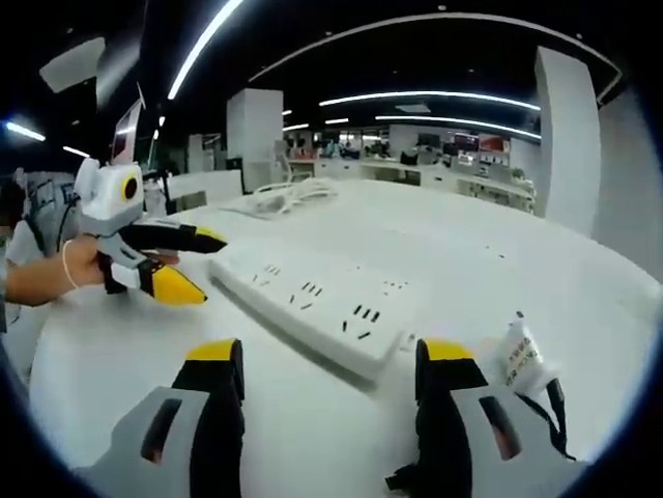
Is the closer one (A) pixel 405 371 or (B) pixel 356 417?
(B) pixel 356 417

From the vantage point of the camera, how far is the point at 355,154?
3826mm

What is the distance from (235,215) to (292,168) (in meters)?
3.125

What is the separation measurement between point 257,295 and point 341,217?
298 mm

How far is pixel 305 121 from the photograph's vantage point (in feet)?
15.200

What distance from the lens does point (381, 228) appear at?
37.1cm

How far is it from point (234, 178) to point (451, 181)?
2.212 meters

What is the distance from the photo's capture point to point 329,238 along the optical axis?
328mm

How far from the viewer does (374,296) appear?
0.516 feet

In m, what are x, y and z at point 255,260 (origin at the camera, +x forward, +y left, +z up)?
(0.206, 0.073, -0.013)

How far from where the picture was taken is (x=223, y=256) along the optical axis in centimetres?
21.5

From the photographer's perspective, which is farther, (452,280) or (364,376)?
(452,280)

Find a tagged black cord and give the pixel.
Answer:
(528,394)

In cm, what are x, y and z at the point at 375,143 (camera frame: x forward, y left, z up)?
(436.5, -100.1, 229.0)

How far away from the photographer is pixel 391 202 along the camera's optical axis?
564mm

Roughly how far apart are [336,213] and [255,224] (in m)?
0.169

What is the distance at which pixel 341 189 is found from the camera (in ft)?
2.478

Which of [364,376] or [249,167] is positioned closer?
[364,376]
